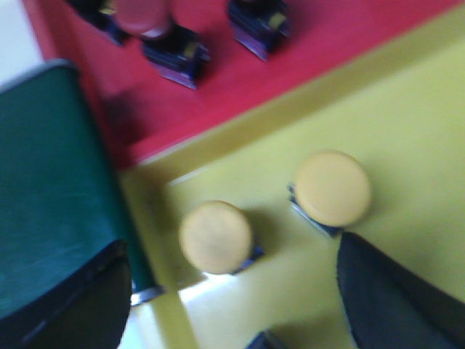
**Question:** is the yellow button near [215, 233] farther from the camera than the red tray near [147, 113] or closer? one word please
**Answer:** closer

**Question:** In the frame, which way do you look from the red tray near [147, 113] to find the yellow button near [215, 233]: down or up?
**Answer:** down

**Question:** Is the yellow button near [215, 233] narrow enough for fingers limited to a 2 cm opening? Reply YES or NO.
**Answer:** NO

**Question:** Toward which side of the image, left or right, must the red tray near [147, 113] move to be horizontally centred?
**Answer:** right

